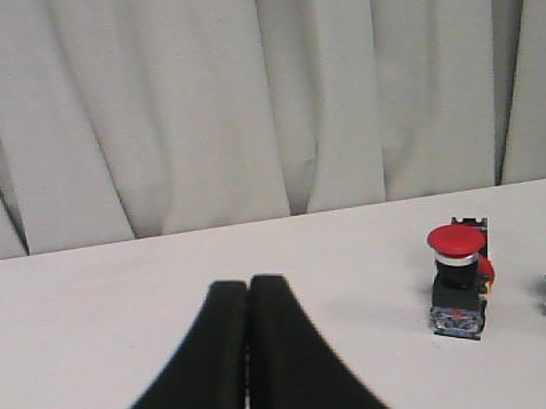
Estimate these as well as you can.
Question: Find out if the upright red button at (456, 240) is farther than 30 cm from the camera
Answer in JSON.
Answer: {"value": true}

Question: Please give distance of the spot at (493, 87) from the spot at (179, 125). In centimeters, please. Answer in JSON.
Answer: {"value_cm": 31.0}

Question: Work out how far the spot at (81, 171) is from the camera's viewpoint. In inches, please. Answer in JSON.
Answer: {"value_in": 25.0}

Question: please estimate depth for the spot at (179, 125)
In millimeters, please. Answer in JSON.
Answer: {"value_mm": 632}

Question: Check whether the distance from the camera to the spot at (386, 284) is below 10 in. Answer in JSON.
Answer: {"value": false}

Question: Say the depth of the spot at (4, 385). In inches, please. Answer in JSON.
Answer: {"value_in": 19.3}

